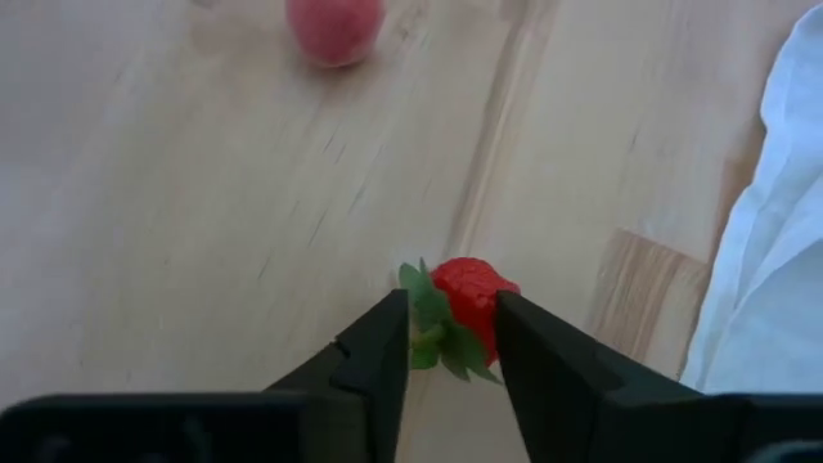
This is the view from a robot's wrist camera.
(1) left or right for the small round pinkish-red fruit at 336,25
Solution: Left
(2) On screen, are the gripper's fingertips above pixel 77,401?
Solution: Yes
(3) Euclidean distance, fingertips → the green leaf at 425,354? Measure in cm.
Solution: 1.8cm
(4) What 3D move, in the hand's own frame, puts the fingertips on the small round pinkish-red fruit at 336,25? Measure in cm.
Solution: Left: 3.4cm, up: 7.2cm and forward: 4.4cm
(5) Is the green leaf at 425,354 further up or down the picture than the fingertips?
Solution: Down
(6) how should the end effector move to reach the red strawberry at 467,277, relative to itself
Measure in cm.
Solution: Right: 0.5cm, up: 0.3cm and forward: 1.3cm
